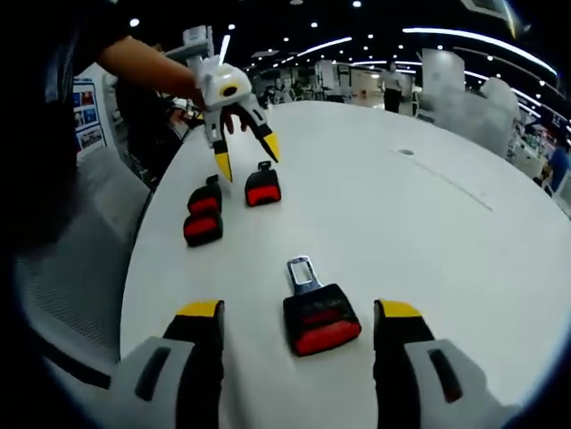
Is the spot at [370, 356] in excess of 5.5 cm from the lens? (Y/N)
Y.
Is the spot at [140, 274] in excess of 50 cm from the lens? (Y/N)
N.
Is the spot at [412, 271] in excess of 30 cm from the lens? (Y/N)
N.
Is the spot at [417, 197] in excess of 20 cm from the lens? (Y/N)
Y.
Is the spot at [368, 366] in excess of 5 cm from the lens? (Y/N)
Y.
